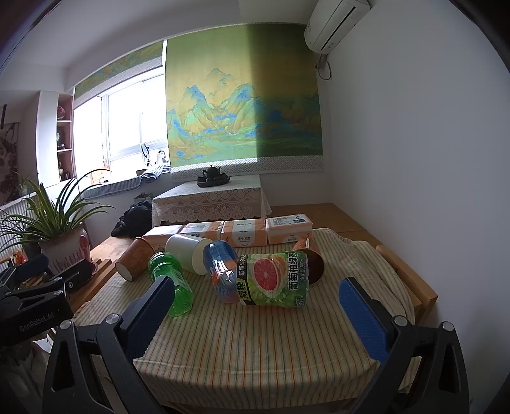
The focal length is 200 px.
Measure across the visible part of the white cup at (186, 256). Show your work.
Physical span ≈ 7.0 cm
Edge pixels: (184, 269), (191, 235)
Apparent span = sqrt((191 - 184)^2 + (269 - 235)^2) = 35 px
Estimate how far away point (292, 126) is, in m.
1.664
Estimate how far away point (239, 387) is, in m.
0.164
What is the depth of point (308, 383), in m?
0.162
